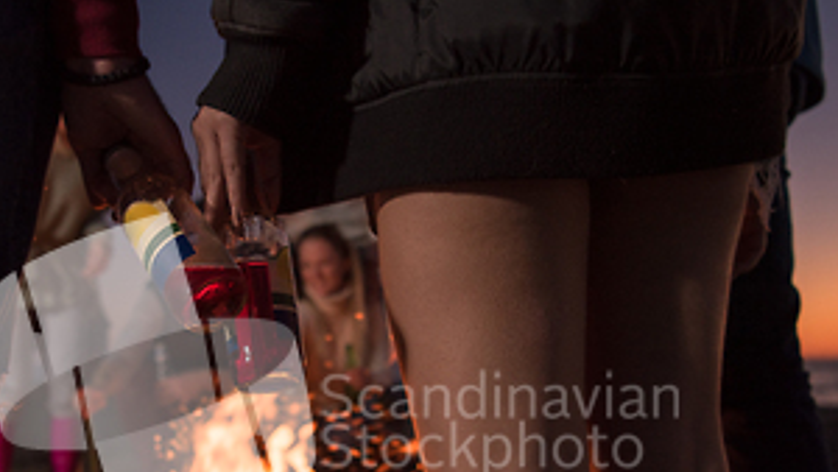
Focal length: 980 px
Tell me the distance from the viewpoint to the bottle with red drink at (x=174, y=244). Give it in meters. 0.94 m
